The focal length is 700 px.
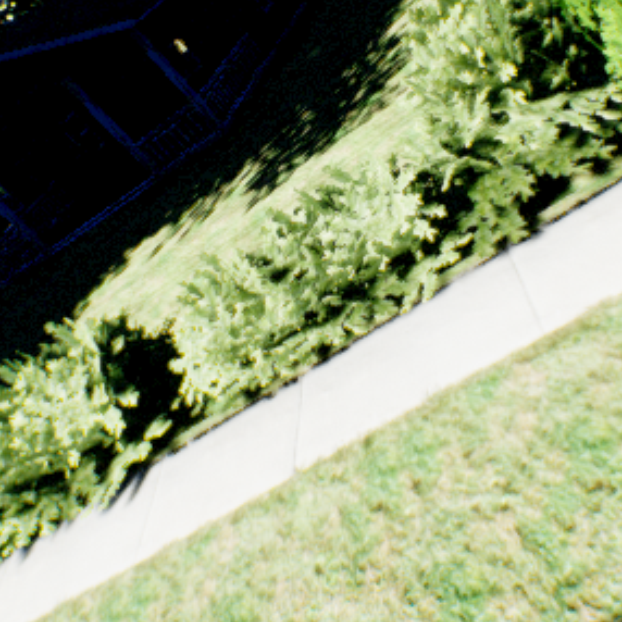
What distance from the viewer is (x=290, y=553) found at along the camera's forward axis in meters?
5.25

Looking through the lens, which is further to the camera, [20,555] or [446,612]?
[20,555]

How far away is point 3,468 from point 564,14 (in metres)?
7.39

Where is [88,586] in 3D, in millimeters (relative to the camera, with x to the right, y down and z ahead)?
(-1941, 2302, 6809)

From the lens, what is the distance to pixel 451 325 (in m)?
5.69

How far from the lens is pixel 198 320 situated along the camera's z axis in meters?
7.03

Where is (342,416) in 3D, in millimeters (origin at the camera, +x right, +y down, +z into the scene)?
(265, 780, 5889)

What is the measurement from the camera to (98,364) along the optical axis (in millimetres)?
7279

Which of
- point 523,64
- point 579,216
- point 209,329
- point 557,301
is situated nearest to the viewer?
point 557,301

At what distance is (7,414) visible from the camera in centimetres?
824

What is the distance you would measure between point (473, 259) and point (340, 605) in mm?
2880

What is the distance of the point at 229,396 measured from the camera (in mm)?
7060

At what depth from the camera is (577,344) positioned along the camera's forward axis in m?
4.64

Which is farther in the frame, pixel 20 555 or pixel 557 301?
pixel 20 555

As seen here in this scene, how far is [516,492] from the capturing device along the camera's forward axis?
4261 millimetres

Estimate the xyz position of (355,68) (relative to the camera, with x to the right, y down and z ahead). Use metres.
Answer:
(0.93, -5.03, 13.62)

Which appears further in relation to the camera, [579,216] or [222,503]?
[222,503]

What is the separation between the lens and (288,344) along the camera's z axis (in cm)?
674

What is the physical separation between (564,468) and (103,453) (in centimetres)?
512

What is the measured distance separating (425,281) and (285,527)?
2.26 m

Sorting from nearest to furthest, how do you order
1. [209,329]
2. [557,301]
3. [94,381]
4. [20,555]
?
[557,301]
[209,329]
[94,381]
[20,555]

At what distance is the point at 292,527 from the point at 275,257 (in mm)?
2365

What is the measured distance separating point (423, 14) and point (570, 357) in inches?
183
